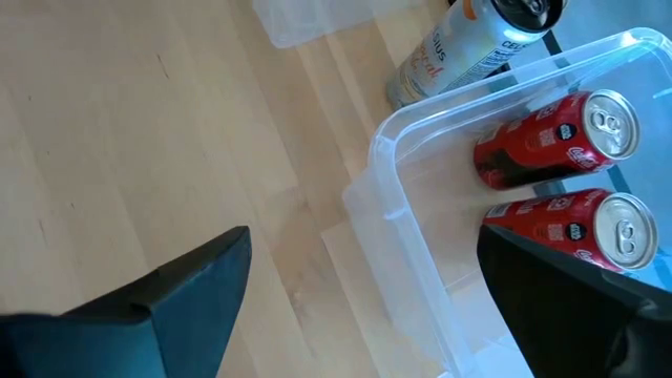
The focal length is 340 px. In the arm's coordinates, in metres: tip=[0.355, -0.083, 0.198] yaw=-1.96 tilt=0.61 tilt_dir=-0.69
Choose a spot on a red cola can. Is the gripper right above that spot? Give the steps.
Red cola can: pixel (578, 135)
Going straight down, the gripper lands at: (301, 259)
Gap right in the image ≈ 0.187 m
Gap up in the image ≈ 0.087 m
Image right, in the arm's axes = (cos(yaw), sin(yaw)) = (cos(-1.96), sin(-1.96)) = (-0.379, -0.925)
Image up, in the arm's axes = (-sin(yaw), cos(yaw)) = (0.925, -0.379)
Move = gap right * image right + gap up * image up = 0.187 * (-0.379, -0.925) + 0.087 * (0.925, -0.379) = (0.010, -0.206) m
Target = tip + move = (0.355, -0.083) + (0.010, -0.206) = (0.365, -0.289) m
Length of the move = sqrt(0.010^2 + (-0.206)^2) = 0.206 m
Lined up (within 0.02 m)? 0.206 >= 0.02, so no
